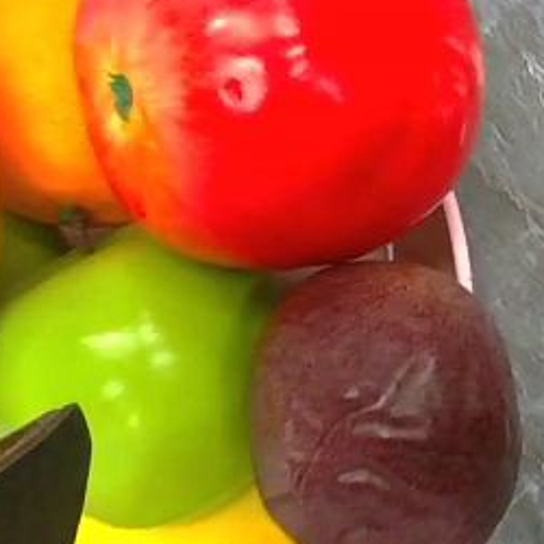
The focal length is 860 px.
the plum at (386, 397) physical width ... 5.4 centimeters
distance between the red apple at (279, 59) and the plum at (386, 397) ... 6.1 centimeters
